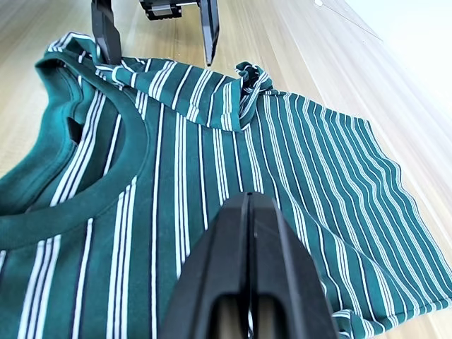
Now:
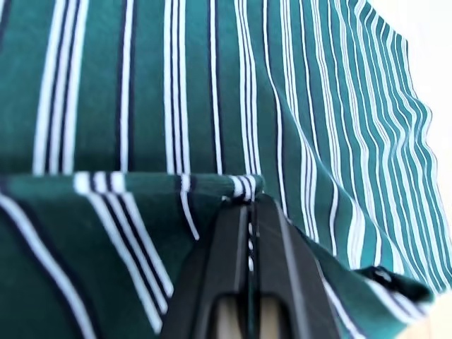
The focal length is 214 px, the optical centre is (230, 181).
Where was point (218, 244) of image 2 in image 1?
on the gripper
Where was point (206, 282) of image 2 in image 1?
on the gripper
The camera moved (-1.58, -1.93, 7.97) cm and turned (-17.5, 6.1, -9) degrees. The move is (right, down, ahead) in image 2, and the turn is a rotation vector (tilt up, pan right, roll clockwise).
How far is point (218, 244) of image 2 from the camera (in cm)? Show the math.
Match in image 1: it moves with the camera, so can't triangulate
Depth by eye ≈ 6.8 cm
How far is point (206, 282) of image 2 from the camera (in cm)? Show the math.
Match in image 1: it moves with the camera, so can't triangulate
Depth by eye ≈ 5.8 cm
